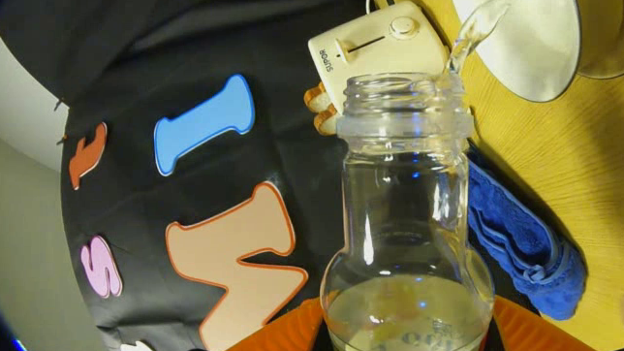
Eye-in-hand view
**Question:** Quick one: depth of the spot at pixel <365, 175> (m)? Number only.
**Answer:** 0.087

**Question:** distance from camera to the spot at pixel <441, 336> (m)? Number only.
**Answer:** 0.078

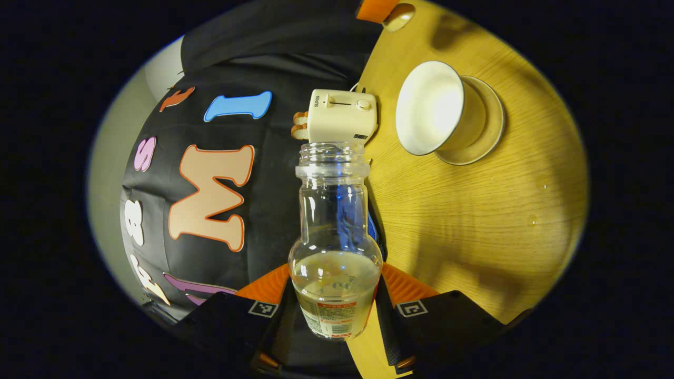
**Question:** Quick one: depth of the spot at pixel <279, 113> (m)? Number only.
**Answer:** 0.490

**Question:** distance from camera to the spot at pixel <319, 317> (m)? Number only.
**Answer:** 0.087

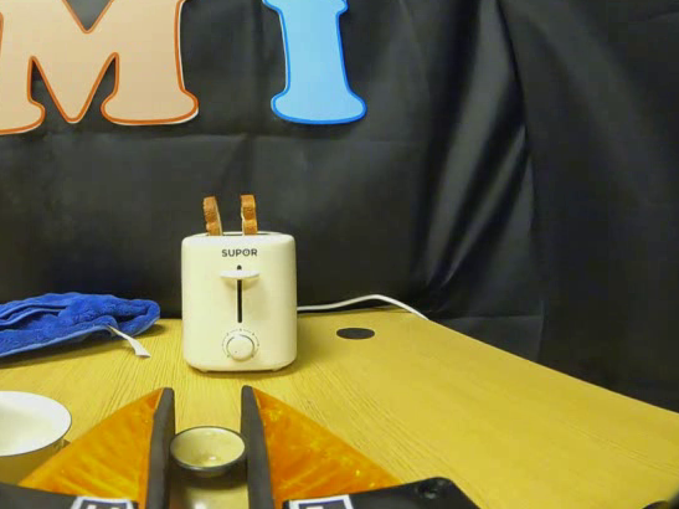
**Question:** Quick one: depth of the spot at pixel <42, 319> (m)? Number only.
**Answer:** 0.442

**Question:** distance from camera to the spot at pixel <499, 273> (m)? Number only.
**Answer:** 0.767

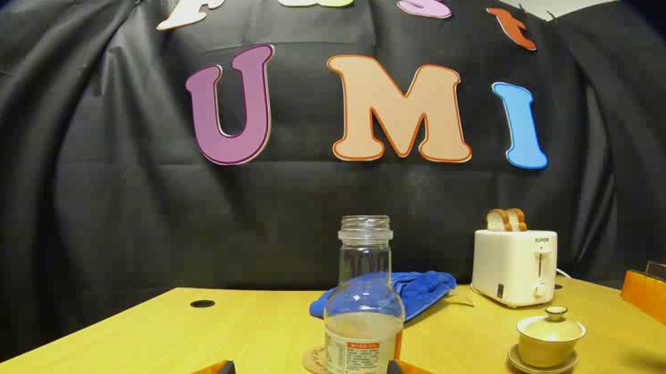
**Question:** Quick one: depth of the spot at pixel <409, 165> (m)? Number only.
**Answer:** 0.617

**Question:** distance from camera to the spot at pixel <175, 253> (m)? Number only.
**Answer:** 0.580

